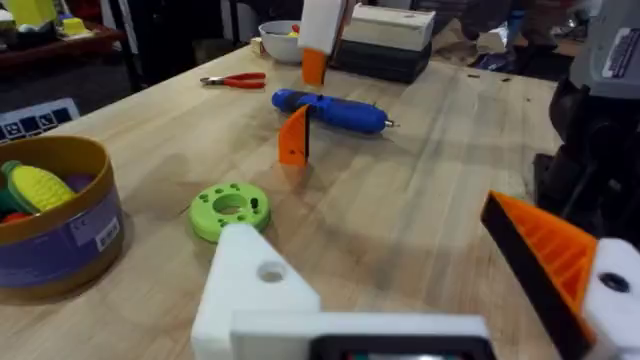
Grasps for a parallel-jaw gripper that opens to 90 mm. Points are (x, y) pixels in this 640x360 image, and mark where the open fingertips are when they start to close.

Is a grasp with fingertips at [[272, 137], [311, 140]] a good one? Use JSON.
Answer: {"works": false, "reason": "misses"}

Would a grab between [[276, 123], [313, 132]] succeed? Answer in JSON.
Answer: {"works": true}

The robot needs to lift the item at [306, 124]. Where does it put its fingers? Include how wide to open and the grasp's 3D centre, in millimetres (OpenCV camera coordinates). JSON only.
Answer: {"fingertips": [[271, 120], [320, 135]], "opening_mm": 78, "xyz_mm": [-30, -75, 488]}

